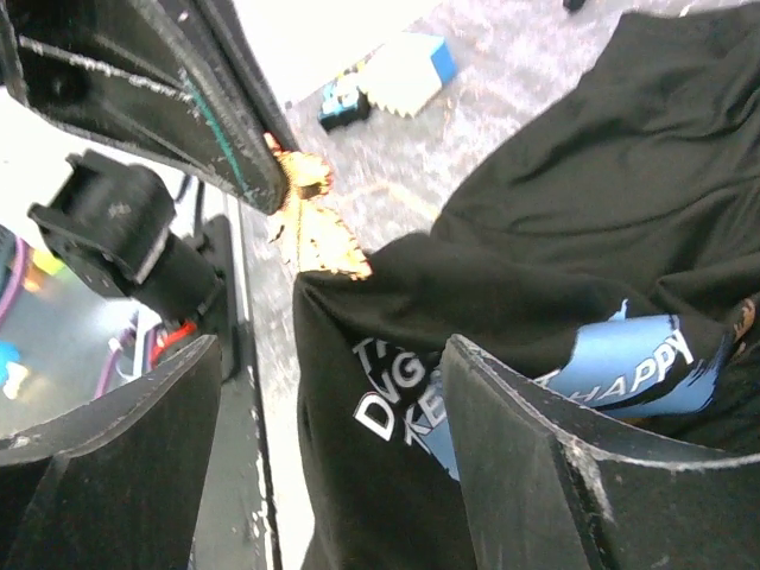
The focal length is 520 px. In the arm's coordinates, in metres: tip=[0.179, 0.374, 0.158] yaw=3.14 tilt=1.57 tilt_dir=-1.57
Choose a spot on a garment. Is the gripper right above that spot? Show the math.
Garment: pixel (626, 258)
Spot straight below the gripper: (330, 344)
Offset right in the image ~ 0.100 m
Offset up in the image ~ 0.103 m
Image right, in the arm's axes = (cos(yaw), sin(yaw)) = (cos(3.14), sin(3.14)) = (-1.000, 0.002)
Image up, in the arm's axes = (-sin(yaw), cos(yaw)) = (-0.002, -1.000)
Move = offset right * image right + offset up * image up = 0.100 * (-1.000, 0.002) + 0.103 * (-0.002, -1.000) = (-0.100, -0.103) m
Goal = tip + move = (0.179, 0.374) + (-0.100, -0.103) = (0.079, 0.271) m
Distance to move = sqrt((-0.100)**2 + (-0.103)**2) = 0.144 m
Lined up (within 0.02 m)? 0.144 >= 0.02, so no
